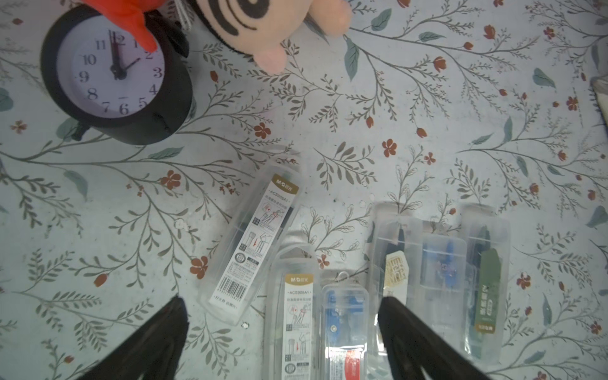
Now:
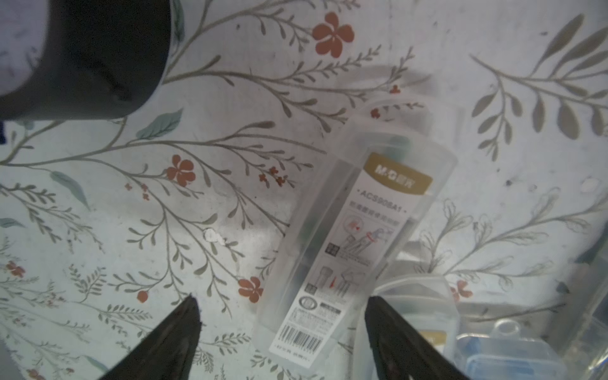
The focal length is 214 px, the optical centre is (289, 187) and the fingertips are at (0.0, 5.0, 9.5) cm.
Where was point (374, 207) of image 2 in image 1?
[276, 199]
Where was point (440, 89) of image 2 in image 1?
[303, 158]
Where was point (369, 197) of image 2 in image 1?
[273, 193]
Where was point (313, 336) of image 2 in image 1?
[241, 284]
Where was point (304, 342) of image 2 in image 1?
[235, 290]
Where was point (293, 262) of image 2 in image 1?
[234, 231]
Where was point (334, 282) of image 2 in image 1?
[256, 242]
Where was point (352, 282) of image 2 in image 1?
[265, 241]
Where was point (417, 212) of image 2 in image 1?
[294, 204]
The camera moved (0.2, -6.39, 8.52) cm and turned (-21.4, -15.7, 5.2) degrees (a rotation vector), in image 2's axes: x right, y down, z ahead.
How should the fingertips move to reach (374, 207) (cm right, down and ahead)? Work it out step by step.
Match in image 1: (276, 199)
Lens distortion: small
Without the rotation = (276, 199) rotated by (21.4, 15.7, -5.2) degrees = (334, 114)
Parallax in y = 114 - 207 = -93 px
Pixels from centre = 114 - 187 = -73 px
Depth = (focal length * move down - pixels from centre * move ahead) / parallax = (214 * (-6.39) - (-73) * 8.52) / (-93) = (-1367.46 - (-621.96)) / (-93) = -745.5 / (-93) = 8.0 cm
Right of the camera = (x - centre x) * depth / focal length = (374 - 289) * 8.0 / 214 = 3.2 cm
Down from the camera = (y - centre y) * depth / focal length = (207 - 187) * 8.0 / 214 = 0.7 cm
From the fingertips = (right, down, depth) - fingertips = (3.2, 0.7, 8.0) - (0.0, 5.0, 9.5) = (3.2, -4.3, -1.5) cm
Between the fingers? no
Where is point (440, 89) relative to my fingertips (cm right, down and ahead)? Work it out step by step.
Match in image 1: (303, 158)
Lens distortion: small
Without the rotation = (303, 158) rotated by (21.4, 15.7, -5.2) degrees = (364, 58)
Parallax in x = 364 - 440 = -76 px
Pixels from centre = 364 - 289 = 75 px
Depth = (focal length * move right - pixels from centre * move ahead) / parallax = (214 * 0.2 - 75 * 8.52) / (-76) = (42.8 - 639) / (-76) = -596.2 / (-76) = 7.8 cm
Right of the camera ≈ 5.6 cm
Down from the camera ≈ -3.4 cm
From the fingertips = (right, down, depth) - fingertips = (5.6, -3.4, 7.8) - (0.0, 5.0, 9.5) = (5.6, -8.4, -1.7) cm
Between the fingers? no
